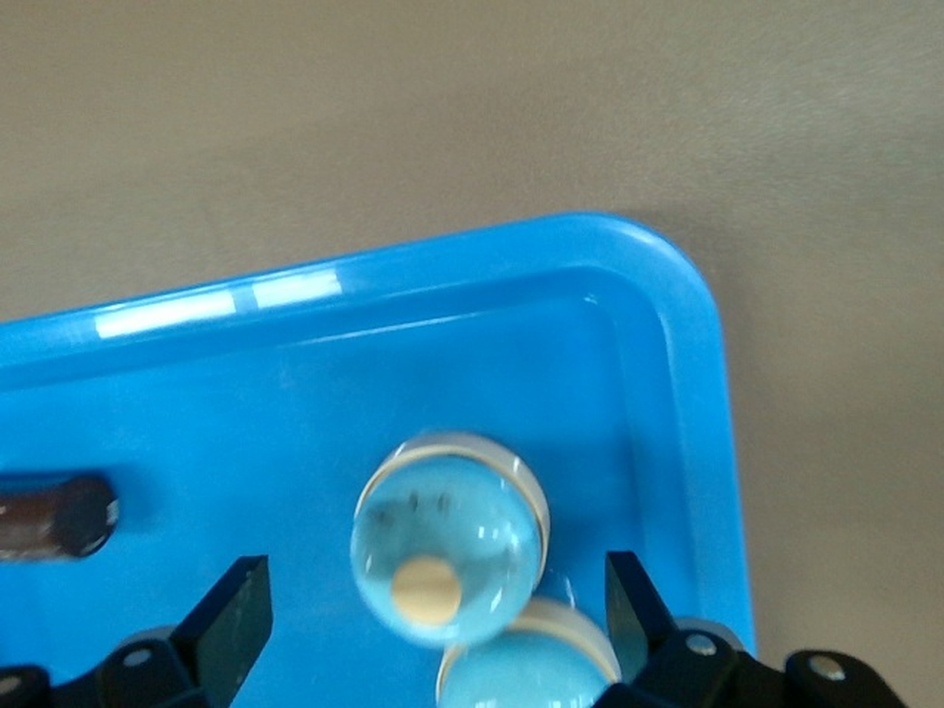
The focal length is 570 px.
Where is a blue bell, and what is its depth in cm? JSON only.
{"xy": [450, 537], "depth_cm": 16.1}
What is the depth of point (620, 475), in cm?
18.5
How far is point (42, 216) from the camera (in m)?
0.207
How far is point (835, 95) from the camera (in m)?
0.158
